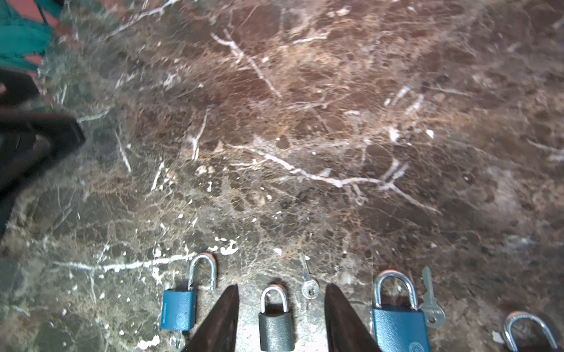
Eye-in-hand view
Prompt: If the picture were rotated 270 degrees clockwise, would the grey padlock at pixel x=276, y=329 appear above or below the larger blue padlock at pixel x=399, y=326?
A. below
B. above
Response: A. below

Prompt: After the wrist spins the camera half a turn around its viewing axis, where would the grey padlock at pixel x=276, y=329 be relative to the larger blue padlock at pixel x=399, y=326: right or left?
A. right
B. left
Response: A. right

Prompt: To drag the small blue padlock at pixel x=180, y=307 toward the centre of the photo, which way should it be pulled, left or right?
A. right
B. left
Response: A. right

